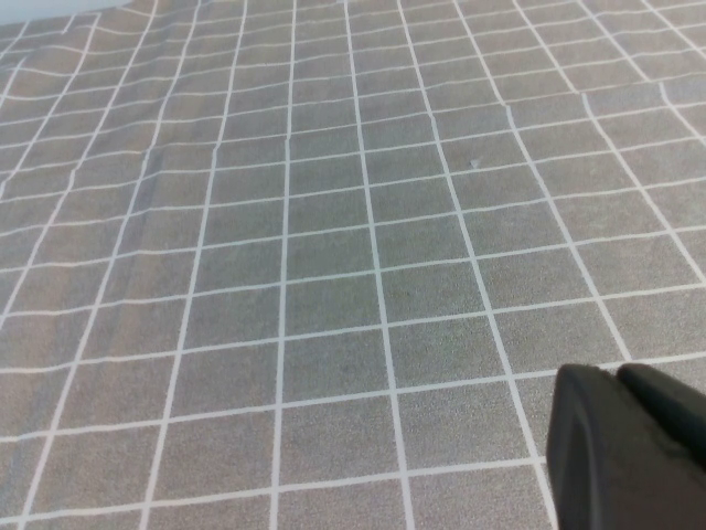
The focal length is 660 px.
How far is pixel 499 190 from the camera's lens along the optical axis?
376mm

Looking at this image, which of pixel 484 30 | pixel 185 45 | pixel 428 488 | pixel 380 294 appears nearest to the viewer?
pixel 428 488

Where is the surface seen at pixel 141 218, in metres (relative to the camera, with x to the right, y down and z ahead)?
(-0.126, -0.034, 0.407)

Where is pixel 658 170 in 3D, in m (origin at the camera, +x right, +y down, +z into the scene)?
(0.169, -0.056, 0.367)

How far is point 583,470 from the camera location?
94 mm

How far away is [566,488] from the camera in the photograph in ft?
0.338

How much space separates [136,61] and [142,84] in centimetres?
5.5

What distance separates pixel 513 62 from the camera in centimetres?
48.7

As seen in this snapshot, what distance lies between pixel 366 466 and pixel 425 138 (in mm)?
239

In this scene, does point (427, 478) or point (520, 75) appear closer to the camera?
point (427, 478)

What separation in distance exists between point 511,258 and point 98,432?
207mm

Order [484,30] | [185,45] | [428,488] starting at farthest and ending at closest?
[185,45]
[484,30]
[428,488]

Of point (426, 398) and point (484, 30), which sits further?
point (484, 30)

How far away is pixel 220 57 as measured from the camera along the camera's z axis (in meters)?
0.574

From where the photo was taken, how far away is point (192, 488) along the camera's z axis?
0.856ft

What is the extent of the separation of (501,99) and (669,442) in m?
0.396

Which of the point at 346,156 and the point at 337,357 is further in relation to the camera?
the point at 346,156

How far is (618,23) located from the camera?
0.507 metres

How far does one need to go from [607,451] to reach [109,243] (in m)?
0.357

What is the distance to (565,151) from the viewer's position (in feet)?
1.292

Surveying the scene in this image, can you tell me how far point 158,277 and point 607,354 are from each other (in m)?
0.229

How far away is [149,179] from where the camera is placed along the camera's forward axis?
43.8 cm

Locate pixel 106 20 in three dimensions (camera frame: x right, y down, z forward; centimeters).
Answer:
(-24.8, -26.0, 68.8)
